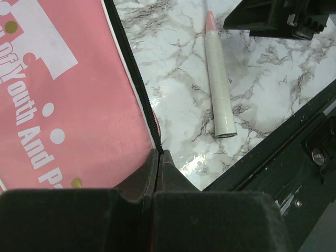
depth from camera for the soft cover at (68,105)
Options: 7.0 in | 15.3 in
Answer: 7.0 in
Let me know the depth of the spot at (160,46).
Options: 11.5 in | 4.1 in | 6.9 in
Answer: 11.5 in
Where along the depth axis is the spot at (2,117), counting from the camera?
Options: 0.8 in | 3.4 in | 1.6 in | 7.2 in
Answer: 7.2 in
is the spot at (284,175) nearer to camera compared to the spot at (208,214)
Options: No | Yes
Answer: No
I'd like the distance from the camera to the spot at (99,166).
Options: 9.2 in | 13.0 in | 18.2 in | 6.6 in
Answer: 6.6 in
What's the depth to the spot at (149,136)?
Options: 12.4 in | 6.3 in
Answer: 6.3 in
